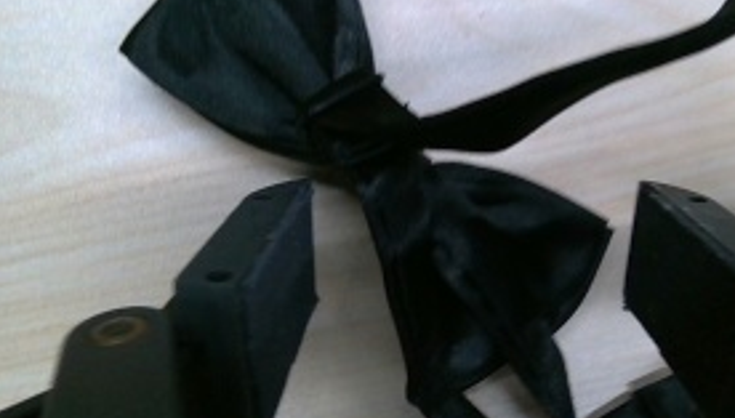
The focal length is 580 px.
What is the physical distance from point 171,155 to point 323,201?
33 millimetres

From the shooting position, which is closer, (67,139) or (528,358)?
(528,358)

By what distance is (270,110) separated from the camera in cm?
10.7

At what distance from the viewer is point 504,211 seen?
0.121 metres

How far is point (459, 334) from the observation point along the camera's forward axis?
10.4 cm

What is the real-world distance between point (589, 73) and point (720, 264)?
6.9cm

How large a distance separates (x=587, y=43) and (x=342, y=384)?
0.096 meters

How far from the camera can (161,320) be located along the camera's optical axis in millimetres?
72

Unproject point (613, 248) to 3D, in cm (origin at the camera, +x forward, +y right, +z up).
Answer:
(12.8, 5.7, -0.9)

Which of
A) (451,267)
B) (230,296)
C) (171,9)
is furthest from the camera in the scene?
(171,9)

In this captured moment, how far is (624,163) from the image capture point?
0.131 meters

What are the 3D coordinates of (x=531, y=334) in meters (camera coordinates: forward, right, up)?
(0.104, 0.030, -0.023)

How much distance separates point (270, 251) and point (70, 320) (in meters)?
0.064

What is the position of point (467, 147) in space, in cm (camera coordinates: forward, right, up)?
(12.4, 2.2, 1.3)

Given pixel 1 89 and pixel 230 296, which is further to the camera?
pixel 1 89

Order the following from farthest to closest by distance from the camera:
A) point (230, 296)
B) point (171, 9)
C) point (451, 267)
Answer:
point (171, 9)
point (451, 267)
point (230, 296)

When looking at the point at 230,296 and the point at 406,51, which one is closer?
the point at 230,296

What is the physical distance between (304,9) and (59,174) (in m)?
0.062

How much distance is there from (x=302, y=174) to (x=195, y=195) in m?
0.023

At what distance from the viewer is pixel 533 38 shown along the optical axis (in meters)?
0.132

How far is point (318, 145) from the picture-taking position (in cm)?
10.5

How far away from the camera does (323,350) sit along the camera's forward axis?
4.89 inches

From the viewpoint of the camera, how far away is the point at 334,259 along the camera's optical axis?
12.6cm
